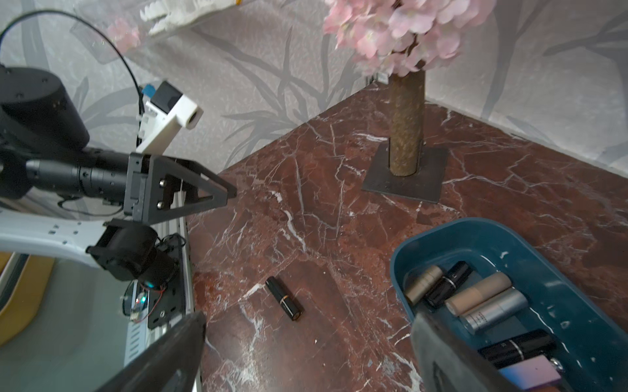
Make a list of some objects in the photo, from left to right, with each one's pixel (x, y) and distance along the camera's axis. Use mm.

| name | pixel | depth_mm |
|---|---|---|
| black lipstick tube | [273, 285] | 378 |
| pink artificial flower tree | [388, 37] | 249 |
| beige cosmetic tube | [416, 291] | 308 |
| black lipstick tube | [448, 284] | 303 |
| beige cosmetic tube | [497, 283] | 288 |
| black lipstick tube | [505, 353] | 246 |

